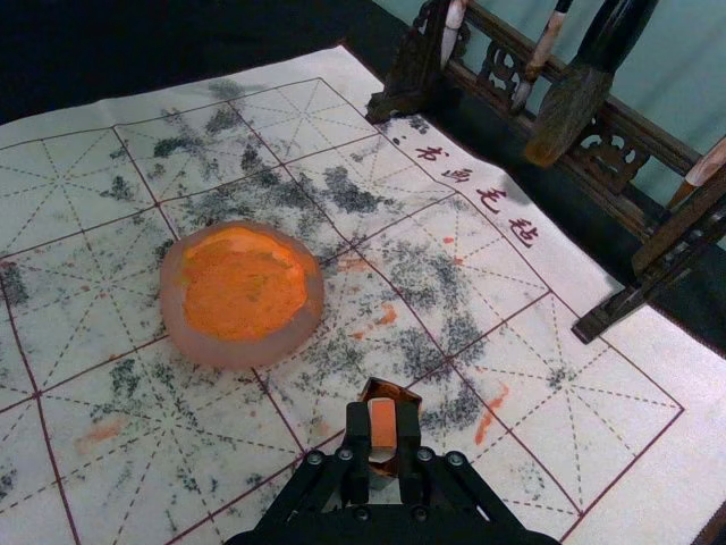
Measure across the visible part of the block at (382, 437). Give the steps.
True size ≈ 2.2 cm
Edge pixels: (381, 397), (383, 462)
Apparent size = √((383 − 381)² + (462 − 397)²) = 65 px
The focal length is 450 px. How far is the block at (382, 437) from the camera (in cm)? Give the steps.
Depth = focal length × true size / apparent size = 450 × 2.2 / 65 = 15.2 cm
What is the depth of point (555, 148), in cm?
28.3
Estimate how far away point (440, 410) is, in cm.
24.5
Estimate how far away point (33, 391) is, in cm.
22.6
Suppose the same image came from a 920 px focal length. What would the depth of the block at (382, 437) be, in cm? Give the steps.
Depth = focal length × true size / apparent size = 920 × 2.2 / 65 = 31.1 cm
